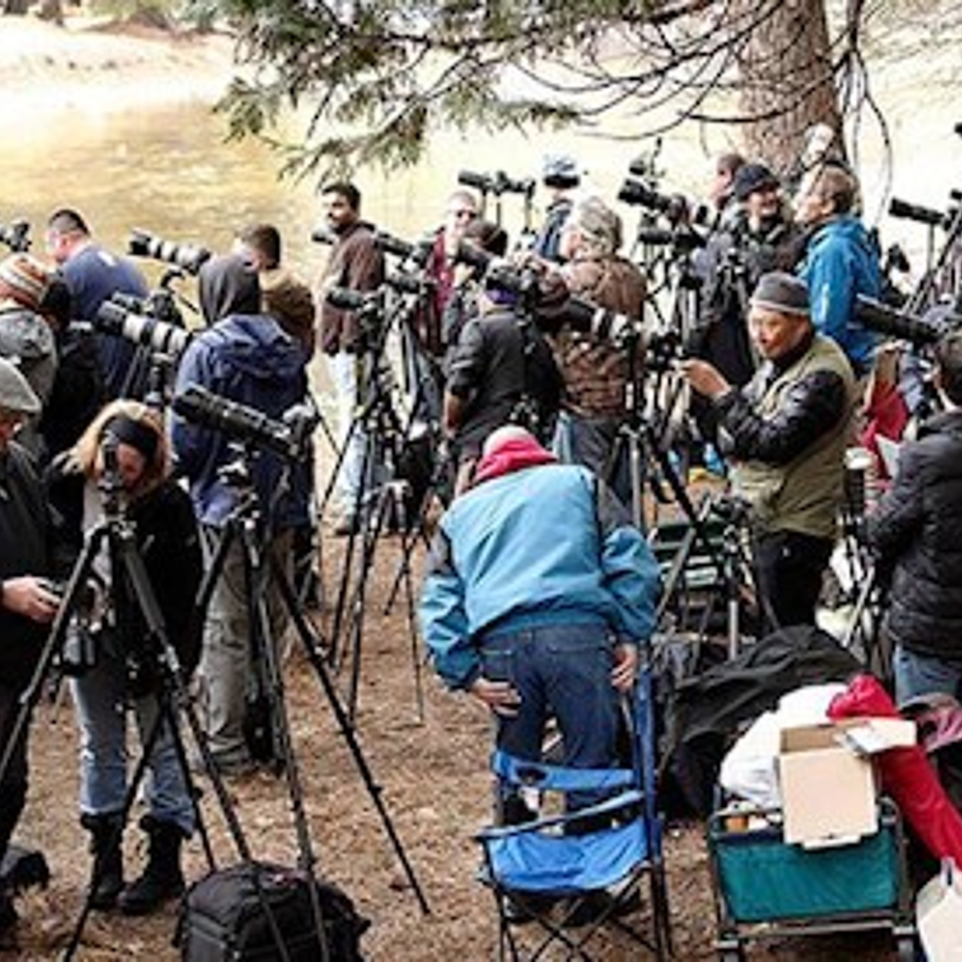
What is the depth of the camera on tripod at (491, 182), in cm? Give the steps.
Endpoints: (456, 180), (535, 182)
True size ≈ 32.4 cm
Apparent size = √((535 - 456)² + (182 - 180)²) = 79 px
Focal length ≈ 2210 px
Depth = focal length × true size / apparent size = 2210 × 32.4 / 79 = 906.4 cm
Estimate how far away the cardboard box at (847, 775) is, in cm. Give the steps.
Endpoints: (779, 745), (917, 745)
True size ≈ 28.3 cm
Apparent size = 917 - 779 = 138 px
Depth = focal length × true size / apparent size = 2210 × 28.3 / 138 = 453.2 cm
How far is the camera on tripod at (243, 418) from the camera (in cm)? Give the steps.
Endpoints: (166, 400), (316, 426)
True size ≈ 32.8 cm
Apparent size = √((316 - 166)² + (426 - 400)²) = 152 px
Depth = focal length × true size / apparent size = 2210 × 32.8 / 152 = 476.9 cm
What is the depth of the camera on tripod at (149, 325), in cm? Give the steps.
Endpoints: (99, 306), (190, 341)
True size ≈ 26.0 cm
Apparent size = √((190 - 99)² + (341 - 306)²) = 97 px
Depth = focal length × true size / apparent size = 2210 × 26.0 / 97 = 592.4 cm
